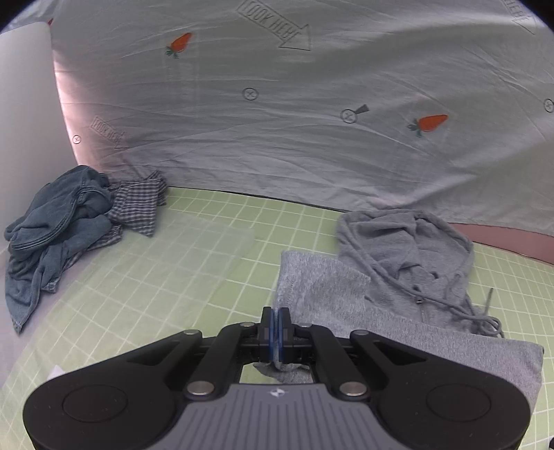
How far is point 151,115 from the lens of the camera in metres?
0.488

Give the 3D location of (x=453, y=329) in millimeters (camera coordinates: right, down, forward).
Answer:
(223, 97, 261)

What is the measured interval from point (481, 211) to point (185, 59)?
2.140ft

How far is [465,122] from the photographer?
0.992 feet

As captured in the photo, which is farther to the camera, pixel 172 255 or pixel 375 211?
pixel 375 211

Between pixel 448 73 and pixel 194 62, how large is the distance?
0.441 m

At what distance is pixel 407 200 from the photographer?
430 millimetres

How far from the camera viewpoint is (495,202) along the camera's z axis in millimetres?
377

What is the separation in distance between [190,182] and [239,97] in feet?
0.727

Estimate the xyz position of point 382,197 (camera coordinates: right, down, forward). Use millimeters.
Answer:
(198, -102, 449)

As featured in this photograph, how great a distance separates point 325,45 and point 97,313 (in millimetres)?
533

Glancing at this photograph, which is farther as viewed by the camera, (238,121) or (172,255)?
(238,121)

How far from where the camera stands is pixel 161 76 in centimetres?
40.2

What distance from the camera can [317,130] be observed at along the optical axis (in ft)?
1.401

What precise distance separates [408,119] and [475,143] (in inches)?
5.21

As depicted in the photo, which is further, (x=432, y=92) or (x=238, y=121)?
(x=238, y=121)

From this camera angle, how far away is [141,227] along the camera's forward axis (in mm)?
433

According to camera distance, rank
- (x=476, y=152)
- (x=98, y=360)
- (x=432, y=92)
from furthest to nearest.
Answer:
(x=476, y=152), (x=432, y=92), (x=98, y=360)

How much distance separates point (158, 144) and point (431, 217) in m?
0.621

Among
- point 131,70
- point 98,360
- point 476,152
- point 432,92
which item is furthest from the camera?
point 131,70

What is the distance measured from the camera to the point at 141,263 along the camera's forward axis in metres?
0.376

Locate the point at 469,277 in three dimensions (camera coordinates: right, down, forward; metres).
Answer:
(0.330, 0.042, 0.351)

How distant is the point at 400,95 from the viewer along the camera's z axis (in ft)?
1.055
